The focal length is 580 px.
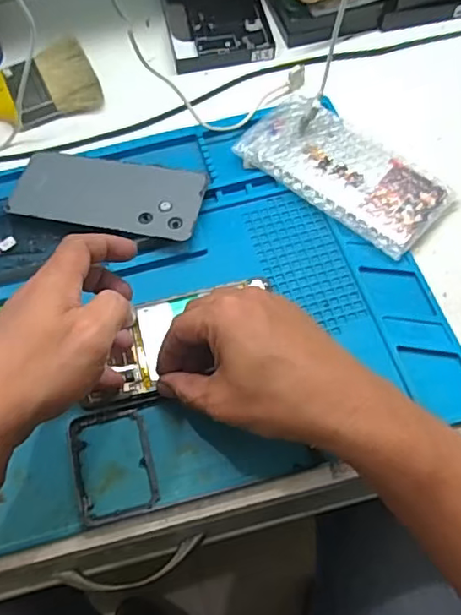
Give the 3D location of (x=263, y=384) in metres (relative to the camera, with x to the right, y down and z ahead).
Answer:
(0.018, 0.044, 0.334)

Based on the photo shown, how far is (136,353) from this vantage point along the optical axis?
43.1 cm

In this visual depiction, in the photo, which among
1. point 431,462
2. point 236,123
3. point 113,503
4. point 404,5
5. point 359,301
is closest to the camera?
point 431,462

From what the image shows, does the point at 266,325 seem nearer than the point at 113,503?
Yes

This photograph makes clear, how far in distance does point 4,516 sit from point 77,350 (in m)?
0.16

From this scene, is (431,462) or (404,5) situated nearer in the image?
(431,462)

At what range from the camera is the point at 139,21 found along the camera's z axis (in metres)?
0.62

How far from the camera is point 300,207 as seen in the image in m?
0.50

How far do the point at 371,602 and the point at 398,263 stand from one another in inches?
12.30

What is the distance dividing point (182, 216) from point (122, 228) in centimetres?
5.0

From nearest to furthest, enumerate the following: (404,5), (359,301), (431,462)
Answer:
(431,462)
(359,301)
(404,5)

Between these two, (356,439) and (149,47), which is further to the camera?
(149,47)

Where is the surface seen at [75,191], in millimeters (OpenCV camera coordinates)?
(-131, -98, 483)

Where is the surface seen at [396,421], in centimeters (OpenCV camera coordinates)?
(9.1, 6.2, 32.5)

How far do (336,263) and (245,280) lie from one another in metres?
0.08

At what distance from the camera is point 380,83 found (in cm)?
58.4

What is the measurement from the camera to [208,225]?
1.612 feet

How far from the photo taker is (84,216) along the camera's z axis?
0.47m

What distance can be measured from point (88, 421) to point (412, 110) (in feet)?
1.35

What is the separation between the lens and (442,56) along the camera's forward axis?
0.60 m

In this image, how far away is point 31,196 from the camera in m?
0.48

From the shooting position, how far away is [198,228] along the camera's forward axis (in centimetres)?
48.9

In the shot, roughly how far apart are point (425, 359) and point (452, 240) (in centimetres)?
11.2
